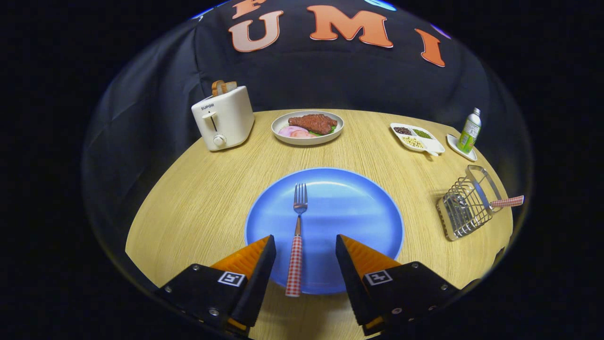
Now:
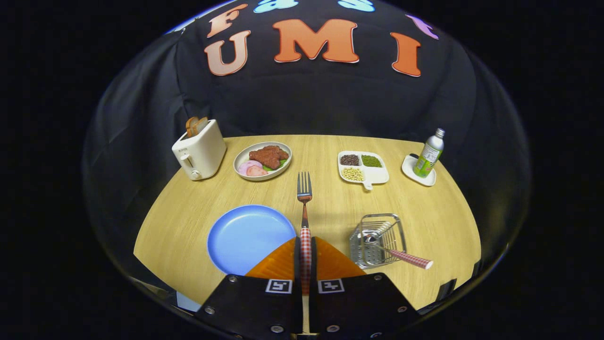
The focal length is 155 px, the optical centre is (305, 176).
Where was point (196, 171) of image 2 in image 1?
[220, 135]
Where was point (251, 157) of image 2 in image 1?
[291, 124]
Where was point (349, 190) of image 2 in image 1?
[415, 158]
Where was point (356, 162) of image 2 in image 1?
[410, 133]
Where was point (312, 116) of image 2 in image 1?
[348, 93]
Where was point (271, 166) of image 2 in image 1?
[321, 131]
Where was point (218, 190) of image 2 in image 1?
[251, 158]
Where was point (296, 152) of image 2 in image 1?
[344, 121]
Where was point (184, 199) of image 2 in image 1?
[199, 174]
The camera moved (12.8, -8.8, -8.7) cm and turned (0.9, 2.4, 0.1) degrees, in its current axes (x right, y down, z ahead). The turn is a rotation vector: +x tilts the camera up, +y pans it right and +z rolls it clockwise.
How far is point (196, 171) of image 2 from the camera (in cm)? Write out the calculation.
Match in image 1: (220, 135)
Lens distortion: too large to triangulate
Estimated depth ~ 40.9 cm
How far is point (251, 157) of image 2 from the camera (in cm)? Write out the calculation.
Match in image 1: (291, 124)
Lens distortion: too large to triangulate
Estimated depth ~ 49.9 cm
